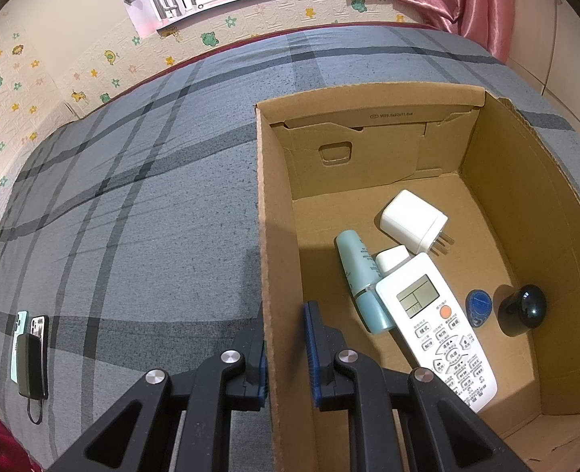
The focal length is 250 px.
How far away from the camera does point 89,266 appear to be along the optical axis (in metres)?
0.278

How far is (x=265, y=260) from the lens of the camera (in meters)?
0.101

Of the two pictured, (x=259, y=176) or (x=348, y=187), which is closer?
(x=259, y=176)

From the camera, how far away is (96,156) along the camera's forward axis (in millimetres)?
476

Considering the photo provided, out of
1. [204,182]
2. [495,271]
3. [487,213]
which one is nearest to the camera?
[495,271]

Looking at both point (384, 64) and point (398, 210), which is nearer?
point (398, 210)

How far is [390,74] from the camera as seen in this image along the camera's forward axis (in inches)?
15.16

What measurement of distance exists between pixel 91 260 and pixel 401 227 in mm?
404

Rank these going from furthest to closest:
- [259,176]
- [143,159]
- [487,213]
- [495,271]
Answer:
[143,159], [487,213], [495,271], [259,176]

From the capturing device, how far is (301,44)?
1.714 feet

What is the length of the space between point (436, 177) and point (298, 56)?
18.51 inches

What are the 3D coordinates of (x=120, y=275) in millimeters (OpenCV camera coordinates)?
(-213, 48, 256)

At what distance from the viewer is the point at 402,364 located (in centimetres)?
15.6

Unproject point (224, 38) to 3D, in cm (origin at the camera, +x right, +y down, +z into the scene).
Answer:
(-30.0, -92.3, 84.8)

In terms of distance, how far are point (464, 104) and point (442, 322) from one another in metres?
0.188

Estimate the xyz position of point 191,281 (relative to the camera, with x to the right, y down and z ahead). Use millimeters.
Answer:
(-99, 46, 233)

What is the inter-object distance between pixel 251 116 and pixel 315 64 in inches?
8.98

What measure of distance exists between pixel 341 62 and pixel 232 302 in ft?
1.714

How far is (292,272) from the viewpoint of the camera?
133 millimetres

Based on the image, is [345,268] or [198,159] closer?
[345,268]

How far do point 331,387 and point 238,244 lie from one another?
0.637 feet

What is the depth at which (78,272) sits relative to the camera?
0.275 metres

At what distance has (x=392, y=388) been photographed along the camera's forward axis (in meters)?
0.064
